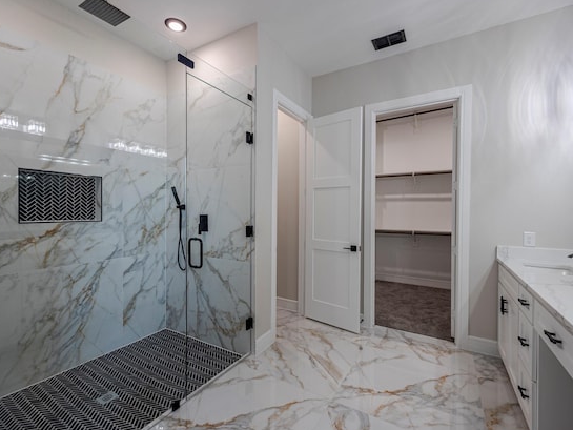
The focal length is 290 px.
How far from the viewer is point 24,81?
2.08 metres

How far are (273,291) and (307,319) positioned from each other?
0.81m

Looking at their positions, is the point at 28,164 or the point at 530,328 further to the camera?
the point at 28,164

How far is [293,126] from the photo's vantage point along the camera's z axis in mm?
3548

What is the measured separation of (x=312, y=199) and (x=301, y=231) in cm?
40

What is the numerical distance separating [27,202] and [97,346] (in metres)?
1.32

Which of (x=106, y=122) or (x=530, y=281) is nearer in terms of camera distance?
(x=530, y=281)

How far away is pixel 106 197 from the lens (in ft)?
8.57

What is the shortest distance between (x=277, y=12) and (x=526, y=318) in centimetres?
273

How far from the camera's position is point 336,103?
319 centimetres

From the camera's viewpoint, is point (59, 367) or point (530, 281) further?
point (59, 367)

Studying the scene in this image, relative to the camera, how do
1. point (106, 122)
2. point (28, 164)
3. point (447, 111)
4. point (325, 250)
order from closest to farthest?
point (28, 164) → point (106, 122) → point (325, 250) → point (447, 111)

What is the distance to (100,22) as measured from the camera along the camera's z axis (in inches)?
97.1

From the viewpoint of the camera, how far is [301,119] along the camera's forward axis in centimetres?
317

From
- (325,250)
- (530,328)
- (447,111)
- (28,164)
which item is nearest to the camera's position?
(530,328)

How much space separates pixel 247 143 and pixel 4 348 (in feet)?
7.56

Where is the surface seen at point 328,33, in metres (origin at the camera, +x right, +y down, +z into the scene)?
(0.37, -1.62, 2.56)

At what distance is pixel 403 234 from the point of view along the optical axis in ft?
16.1

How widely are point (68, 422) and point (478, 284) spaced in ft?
10.4

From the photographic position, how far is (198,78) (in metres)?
2.63

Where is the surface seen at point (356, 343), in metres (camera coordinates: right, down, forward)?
(0.66, 1.21, 2.72)

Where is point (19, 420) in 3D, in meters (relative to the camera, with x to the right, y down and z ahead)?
(-1.63, 1.25, 1.77)

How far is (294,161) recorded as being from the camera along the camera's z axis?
3.51m
